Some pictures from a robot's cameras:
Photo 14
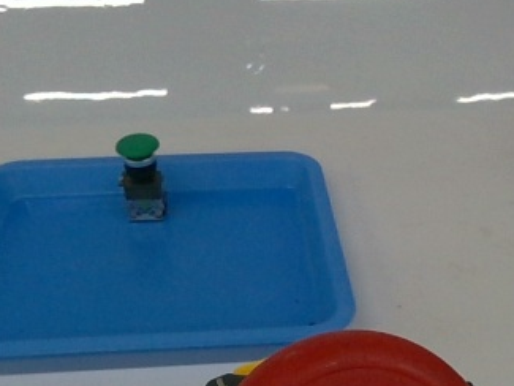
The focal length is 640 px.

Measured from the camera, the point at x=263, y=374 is 2.9 inches away.
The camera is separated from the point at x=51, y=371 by 18.1 inches.
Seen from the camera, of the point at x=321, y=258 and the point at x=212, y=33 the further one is the point at x=212, y=33.
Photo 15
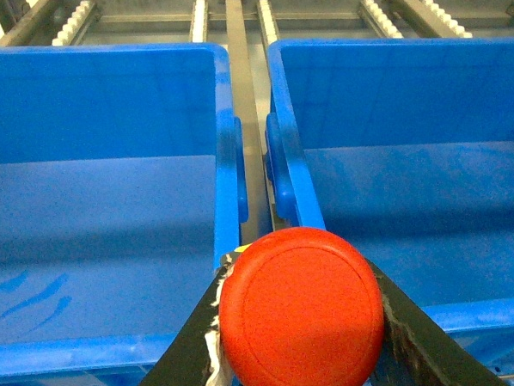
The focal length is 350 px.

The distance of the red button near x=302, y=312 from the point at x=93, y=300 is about 13.4 inches.
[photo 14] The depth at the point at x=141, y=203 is 23.3 inches.
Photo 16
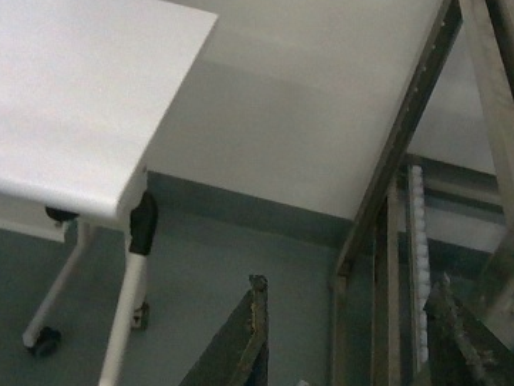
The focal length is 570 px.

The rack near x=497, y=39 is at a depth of 33.7 inches.
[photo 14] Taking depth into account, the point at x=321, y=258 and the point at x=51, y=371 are 8.9 inches apart.
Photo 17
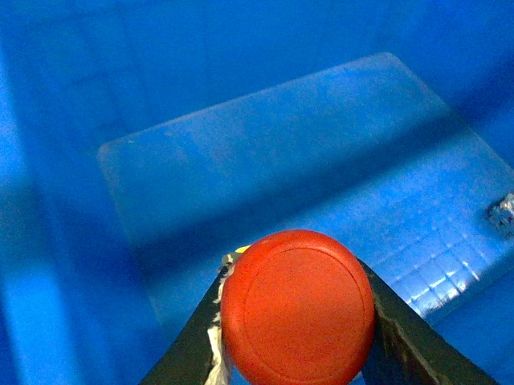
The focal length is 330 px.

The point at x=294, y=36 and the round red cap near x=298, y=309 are 12.6 inches apart.
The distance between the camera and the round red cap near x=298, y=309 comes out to 2.9 inches.
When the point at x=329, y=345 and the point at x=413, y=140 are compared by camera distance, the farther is the point at x=413, y=140.
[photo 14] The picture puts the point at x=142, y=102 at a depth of 31.2 inches.
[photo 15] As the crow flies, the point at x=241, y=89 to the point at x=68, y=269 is 14.3 inches.
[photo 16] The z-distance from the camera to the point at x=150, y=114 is 25.8 inches.
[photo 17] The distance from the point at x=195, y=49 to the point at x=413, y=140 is 9.9 inches.
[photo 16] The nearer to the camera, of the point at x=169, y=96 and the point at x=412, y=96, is the point at x=169, y=96.
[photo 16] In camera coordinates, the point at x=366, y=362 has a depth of 50.7 inches.
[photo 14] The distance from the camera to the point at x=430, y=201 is 24.9 inches.
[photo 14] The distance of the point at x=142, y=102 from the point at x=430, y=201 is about 14.4 inches.
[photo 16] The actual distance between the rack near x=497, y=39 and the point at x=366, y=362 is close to 30.1 inches.
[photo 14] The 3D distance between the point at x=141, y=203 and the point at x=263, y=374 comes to 20.9 inches.
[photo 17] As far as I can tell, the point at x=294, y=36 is 12.9 inches from the camera.
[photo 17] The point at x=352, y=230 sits 12.1 inches from the camera.
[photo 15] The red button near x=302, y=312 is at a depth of 2.7 inches.
